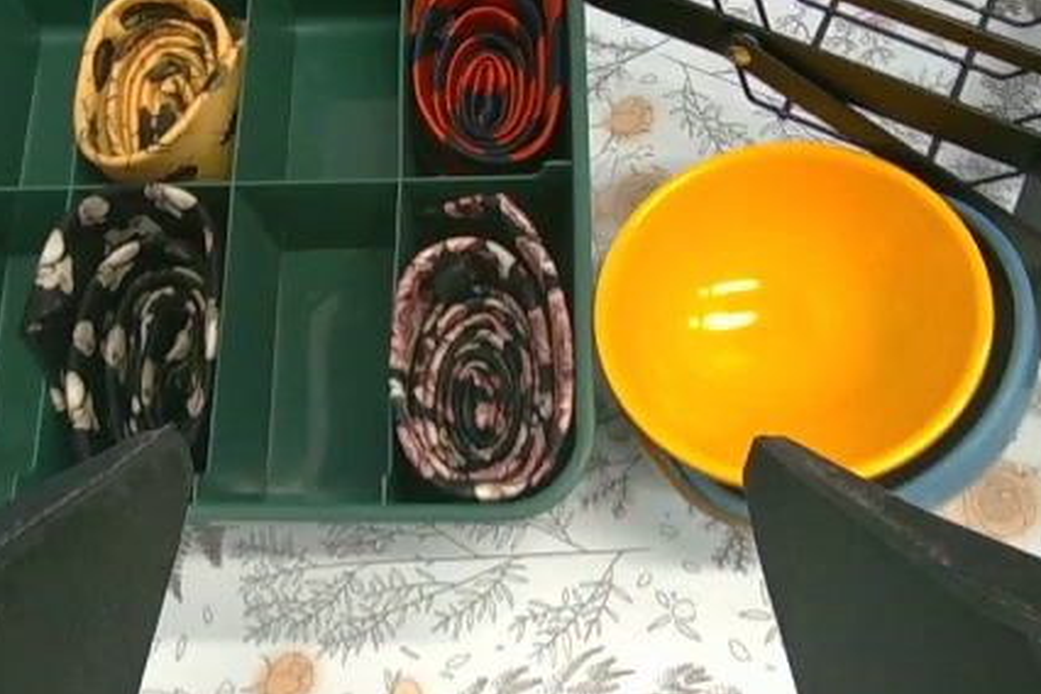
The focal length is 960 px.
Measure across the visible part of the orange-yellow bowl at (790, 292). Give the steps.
True span: about 11.1 cm
Edges: (596, 321), (991, 300)
Apparent span = sqrt((991 - 596)^2 + (321 - 300)^2) = 396 px
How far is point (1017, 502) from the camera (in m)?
0.356
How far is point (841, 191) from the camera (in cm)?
29.7
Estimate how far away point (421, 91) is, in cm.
35.0
